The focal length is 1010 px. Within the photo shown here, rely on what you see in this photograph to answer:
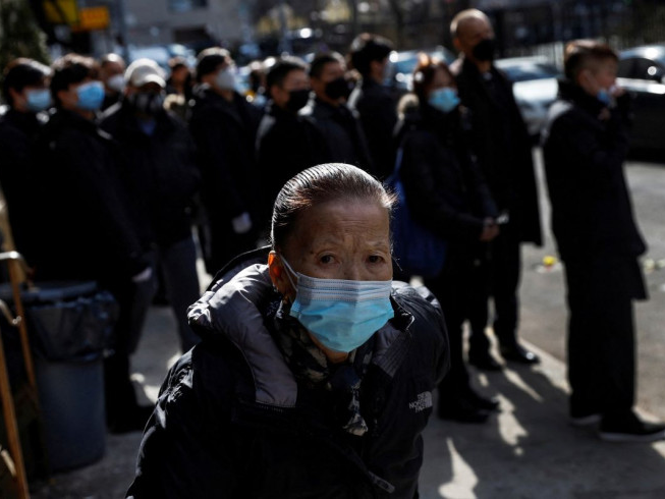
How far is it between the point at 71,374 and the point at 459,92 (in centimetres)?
293

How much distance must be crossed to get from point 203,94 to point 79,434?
2.61 metres

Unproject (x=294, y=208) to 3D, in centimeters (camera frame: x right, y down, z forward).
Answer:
(-8, -8, 205)

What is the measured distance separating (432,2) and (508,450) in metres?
44.3

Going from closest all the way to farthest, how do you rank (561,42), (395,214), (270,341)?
(270,341) < (395,214) < (561,42)

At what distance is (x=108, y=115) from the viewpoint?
6.07 metres

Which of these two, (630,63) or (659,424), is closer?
(659,424)

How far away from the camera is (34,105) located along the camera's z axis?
602cm

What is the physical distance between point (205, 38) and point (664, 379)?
74.1 m

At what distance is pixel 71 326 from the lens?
4.75 metres

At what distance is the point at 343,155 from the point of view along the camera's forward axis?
18.4 feet

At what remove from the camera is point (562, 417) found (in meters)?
5.41

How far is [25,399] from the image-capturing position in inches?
182

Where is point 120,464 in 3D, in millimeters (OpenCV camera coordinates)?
(-1055, 1073, 5035)

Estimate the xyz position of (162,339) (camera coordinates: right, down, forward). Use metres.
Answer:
(-1.24, 0.66, 7.40)

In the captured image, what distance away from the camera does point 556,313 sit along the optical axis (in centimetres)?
766

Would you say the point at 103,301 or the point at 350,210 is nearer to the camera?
the point at 350,210

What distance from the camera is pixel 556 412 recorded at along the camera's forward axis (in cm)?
548

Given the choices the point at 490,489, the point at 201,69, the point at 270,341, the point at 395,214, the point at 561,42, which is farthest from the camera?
the point at 561,42

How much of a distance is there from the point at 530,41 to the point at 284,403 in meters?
27.7

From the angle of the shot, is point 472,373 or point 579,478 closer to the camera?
point 579,478

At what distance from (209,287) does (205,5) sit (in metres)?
76.9

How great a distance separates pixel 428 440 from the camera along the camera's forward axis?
205 inches
